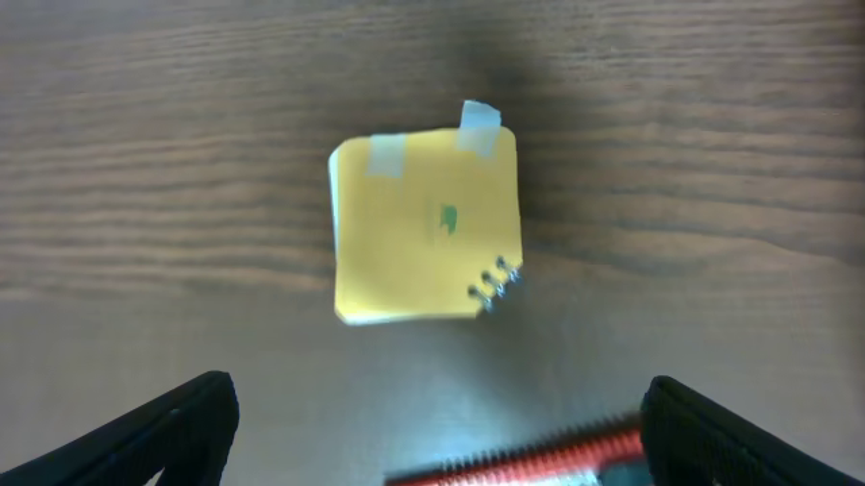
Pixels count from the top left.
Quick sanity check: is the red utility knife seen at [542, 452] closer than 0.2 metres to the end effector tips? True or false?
True
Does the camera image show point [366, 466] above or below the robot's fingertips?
Below
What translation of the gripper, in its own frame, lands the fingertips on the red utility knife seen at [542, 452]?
0.046 metres to the right; 0.091 metres down; 0.059 metres forward
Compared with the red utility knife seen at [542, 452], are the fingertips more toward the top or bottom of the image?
Top
